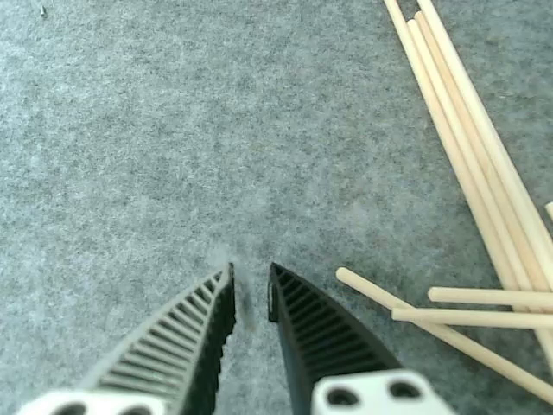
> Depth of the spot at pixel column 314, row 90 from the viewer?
20.4 cm.
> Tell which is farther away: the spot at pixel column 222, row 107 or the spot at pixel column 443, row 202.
The spot at pixel column 222, row 107.
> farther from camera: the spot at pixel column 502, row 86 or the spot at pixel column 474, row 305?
The spot at pixel column 502, row 86.
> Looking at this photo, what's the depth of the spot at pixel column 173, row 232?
18.9 cm.
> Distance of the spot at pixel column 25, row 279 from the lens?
19.0 cm.
